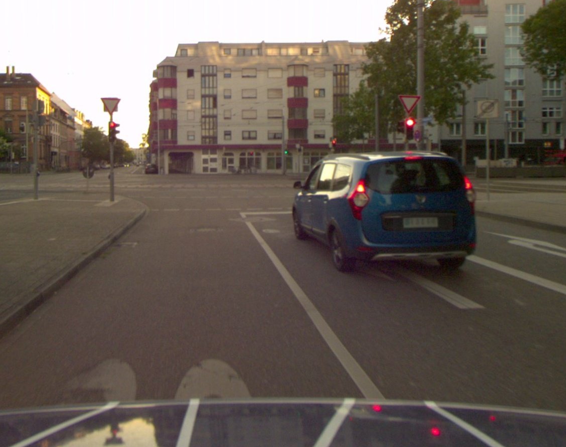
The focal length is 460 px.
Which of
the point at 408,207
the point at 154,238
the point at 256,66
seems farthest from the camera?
the point at 256,66

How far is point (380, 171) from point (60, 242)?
6453 millimetres

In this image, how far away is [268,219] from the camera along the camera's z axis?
13593 mm

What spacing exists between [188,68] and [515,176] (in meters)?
38.9

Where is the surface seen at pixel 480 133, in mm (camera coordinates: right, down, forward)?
(25307, -12310, 66169)

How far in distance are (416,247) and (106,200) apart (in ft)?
49.2

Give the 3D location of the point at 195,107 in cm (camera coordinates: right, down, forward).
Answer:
(-1190, -1539, 5882)

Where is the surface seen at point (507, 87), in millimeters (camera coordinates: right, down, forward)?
(28739, -18279, 65862)

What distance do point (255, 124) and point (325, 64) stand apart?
12.2 metres

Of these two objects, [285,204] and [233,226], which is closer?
[233,226]

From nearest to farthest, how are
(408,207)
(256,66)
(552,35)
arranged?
(408,207)
(552,35)
(256,66)

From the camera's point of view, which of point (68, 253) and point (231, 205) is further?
point (231, 205)

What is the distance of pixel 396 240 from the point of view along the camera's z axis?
600 cm

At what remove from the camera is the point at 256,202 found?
62.9ft

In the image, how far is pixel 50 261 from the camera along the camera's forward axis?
23.7ft

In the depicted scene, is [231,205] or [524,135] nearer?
[231,205]

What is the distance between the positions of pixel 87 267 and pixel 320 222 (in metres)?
3.81

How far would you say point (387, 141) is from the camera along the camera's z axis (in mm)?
63628

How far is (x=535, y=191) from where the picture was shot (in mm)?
18735

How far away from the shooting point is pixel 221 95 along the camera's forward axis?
59199 mm

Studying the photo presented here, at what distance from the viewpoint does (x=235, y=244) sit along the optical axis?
9714mm

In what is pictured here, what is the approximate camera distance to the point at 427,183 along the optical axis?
6.09 m

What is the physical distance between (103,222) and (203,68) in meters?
51.3
